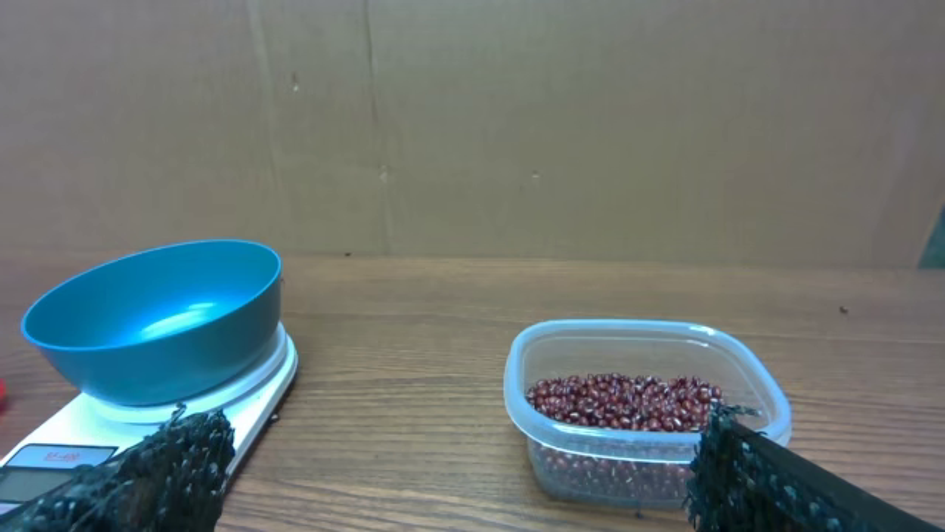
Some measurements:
- To put the white scale located at (93, 429) at the blue bowl located at (174, 293), which way in the frame must it move? Answer with up or down.
- Up
- left or right: which way should the blue bowl located at (174, 293) move to be centred horizontally in the shot?
- Right
- Picture the gripper moving 70 cm forward the way it points: would its fingertips end up past the blue bowl located at (174, 293)? True or false?
- True
- In the photo, do the fingertips sit to the right or to the left of the white scale located at (93, 429)?
- Right
